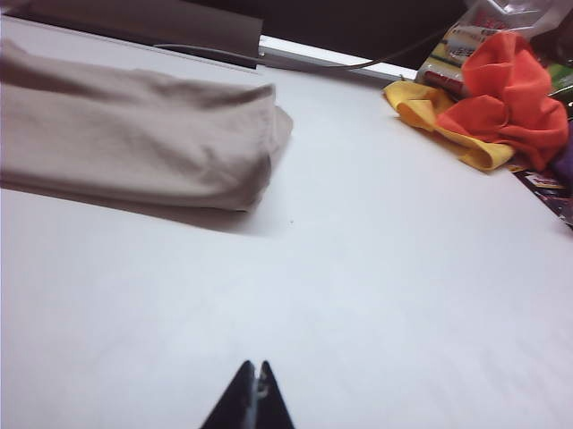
Please compare the surface at [39, 315] and the surface at [269, 68] and say which is nearer to the camera. Reply in plain English.
Pretty sure it's the surface at [39, 315].

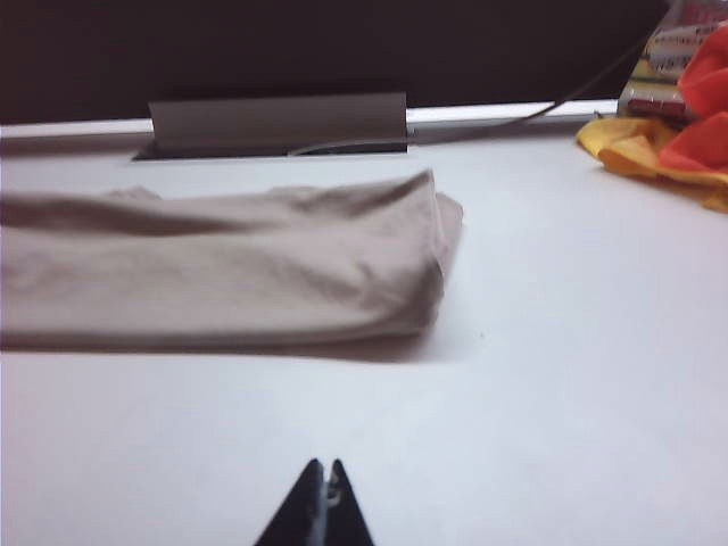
Please compare the surface at [308, 18] and the surface at [16, 527] and say which is nearer to the camera. Reply in plain English.
Pretty sure it's the surface at [16, 527].

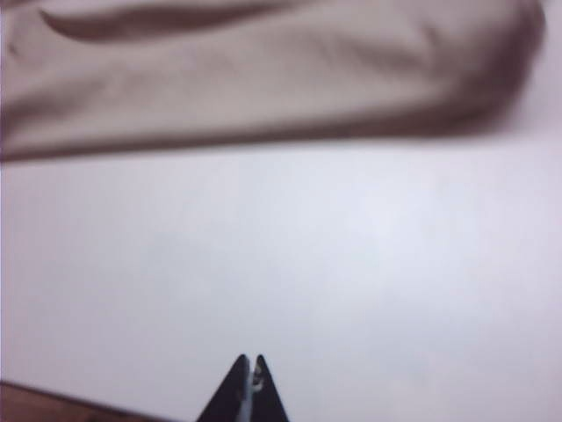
Please compare the surface at [340, 233] and the surface at [202, 233] and say which is nearer to the camera. Reply in plain English.
Pretty sure it's the surface at [340, 233].

